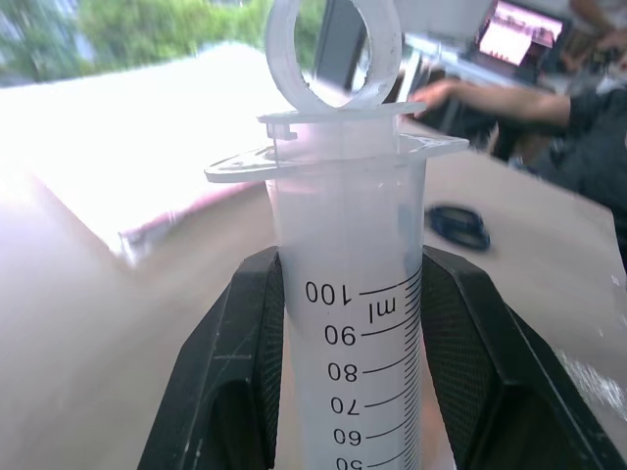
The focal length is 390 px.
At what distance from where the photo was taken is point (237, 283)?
80 millimetres

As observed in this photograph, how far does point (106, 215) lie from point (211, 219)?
0.092 m

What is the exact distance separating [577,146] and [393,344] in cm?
102.5

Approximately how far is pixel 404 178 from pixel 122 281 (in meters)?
0.278

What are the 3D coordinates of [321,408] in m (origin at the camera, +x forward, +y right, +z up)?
(0.098, 0.003, -0.044)

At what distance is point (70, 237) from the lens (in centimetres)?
31.7

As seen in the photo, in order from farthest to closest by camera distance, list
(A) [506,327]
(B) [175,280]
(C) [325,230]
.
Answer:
(B) [175,280]
(C) [325,230]
(A) [506,327]

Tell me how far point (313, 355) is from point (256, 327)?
0.033 m

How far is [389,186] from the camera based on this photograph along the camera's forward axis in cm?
8.2

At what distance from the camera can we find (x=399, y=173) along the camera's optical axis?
0.268 ft

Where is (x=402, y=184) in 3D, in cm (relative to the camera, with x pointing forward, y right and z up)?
(8.3, 1.9, 1.1)

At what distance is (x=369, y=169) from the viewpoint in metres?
0.080

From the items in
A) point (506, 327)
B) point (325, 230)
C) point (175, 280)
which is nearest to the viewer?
point (506, 327)

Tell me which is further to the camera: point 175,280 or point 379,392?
point 175,280

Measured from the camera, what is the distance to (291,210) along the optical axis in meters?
0.086

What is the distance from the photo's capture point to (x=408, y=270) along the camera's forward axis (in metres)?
0.088

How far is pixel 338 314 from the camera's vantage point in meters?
0.088

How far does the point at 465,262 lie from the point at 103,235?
321 mm

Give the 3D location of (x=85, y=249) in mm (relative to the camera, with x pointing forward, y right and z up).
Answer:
(313, -183, -10)

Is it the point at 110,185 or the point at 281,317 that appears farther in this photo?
the point at 110,185

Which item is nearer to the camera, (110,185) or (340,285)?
(340,285)

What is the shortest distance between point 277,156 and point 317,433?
0.072 m

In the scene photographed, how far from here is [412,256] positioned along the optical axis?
0.088m
